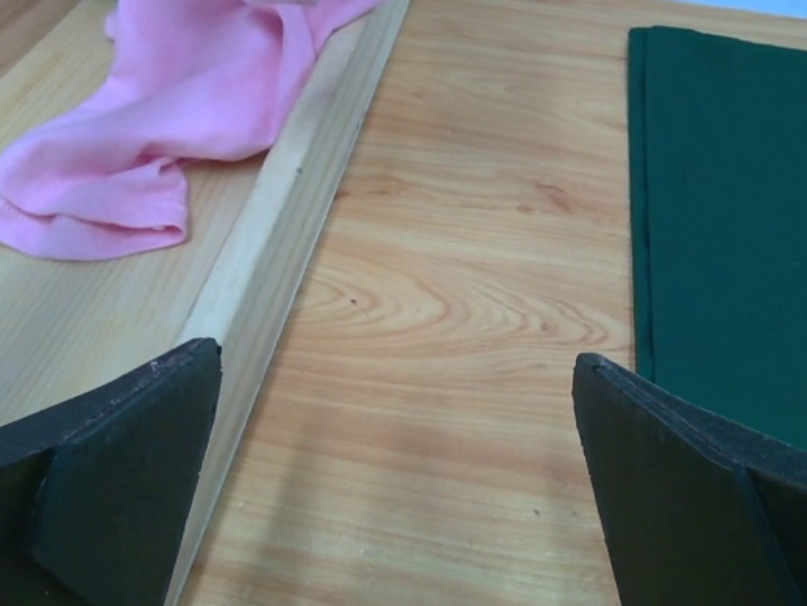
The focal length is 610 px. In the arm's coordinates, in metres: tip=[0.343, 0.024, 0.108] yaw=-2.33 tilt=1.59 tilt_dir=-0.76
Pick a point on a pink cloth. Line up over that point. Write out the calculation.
Pink cloth: pixel (217, 50)
Where the gripper would land: (389, 506)
Offset right in the picture ≈ -0.101 m
Offset up in the picture ≈ 0.230 m
Picture right, in the arm's axes = (cos(yaw), sin(yaw)) = (cos(-2.33), sin(-2.33)) = (-0.688, -0.725)
Picture up, in the arm's axes = (-sin(yaw), cos(yaw)) = (0.725, -0.688)
Move = offset right × picture right + offset up × picture up = -0.101 × (-0.688, -0.725) + 0.230 × (0.725, -0.688) = (0.236, -0.085) m
Goal = tip + move = (0.343, 0.024) + (0.236, -0.085) = (0.579, -0.061) m
Distance to move = √(0.236² + (-0.085)²) = 0.251 m
Lined up to begin with (within 0.02 m)? 0.251 ≥ 0.02, so no
